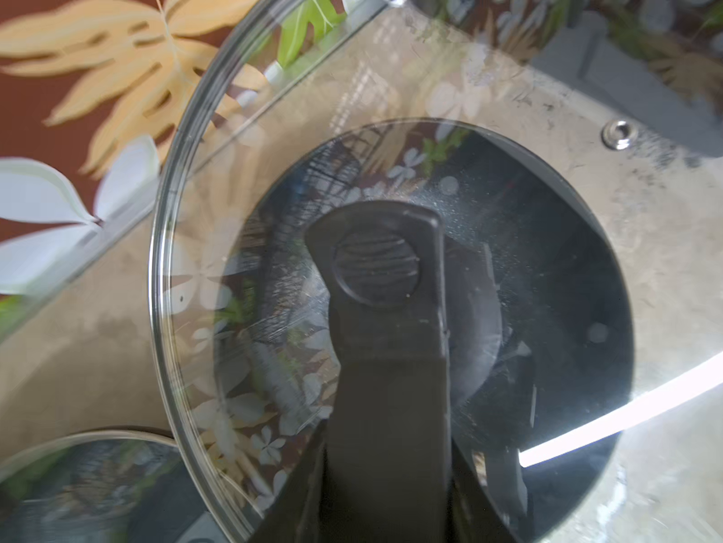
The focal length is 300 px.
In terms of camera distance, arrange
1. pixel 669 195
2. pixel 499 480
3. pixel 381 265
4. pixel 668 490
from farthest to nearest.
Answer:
pixel 669 195 > pixel 668 490 > pixel 499 480 > pixel 381 265

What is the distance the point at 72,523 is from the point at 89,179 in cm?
30.8

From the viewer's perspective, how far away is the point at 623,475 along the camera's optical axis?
0.871ft

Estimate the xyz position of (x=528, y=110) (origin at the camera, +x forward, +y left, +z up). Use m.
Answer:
(0.331, -0.193, 0.173)

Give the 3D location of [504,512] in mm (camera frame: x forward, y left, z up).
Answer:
(181, -88, -137)

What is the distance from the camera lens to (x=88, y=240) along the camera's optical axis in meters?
0.384

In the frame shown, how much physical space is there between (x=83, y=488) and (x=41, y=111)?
1.025ft

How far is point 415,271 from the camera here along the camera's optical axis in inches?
2.98

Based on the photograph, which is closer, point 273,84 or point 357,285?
point 357,285

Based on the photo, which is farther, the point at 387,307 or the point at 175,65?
the point at 175,65

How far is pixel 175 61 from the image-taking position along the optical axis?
0.310 meters

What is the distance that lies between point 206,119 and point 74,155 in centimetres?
24.8

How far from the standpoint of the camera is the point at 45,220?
0.341 m

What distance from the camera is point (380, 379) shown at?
0.080 metres

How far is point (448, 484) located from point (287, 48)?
446 millimetres

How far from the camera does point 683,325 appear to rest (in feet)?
0.915

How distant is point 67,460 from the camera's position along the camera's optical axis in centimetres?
29.4
